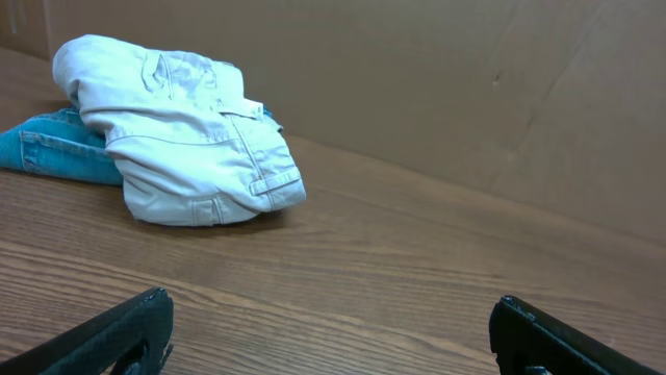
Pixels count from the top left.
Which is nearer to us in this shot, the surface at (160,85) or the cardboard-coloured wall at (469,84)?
the surface at (160,85)
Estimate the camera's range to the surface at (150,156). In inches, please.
~11.3 in
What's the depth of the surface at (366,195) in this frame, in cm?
~50.8 cm
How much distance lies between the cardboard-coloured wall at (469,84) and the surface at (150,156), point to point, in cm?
~50.4 cm
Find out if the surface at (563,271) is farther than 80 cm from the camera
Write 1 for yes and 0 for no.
0
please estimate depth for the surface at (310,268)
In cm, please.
~34.5 cm
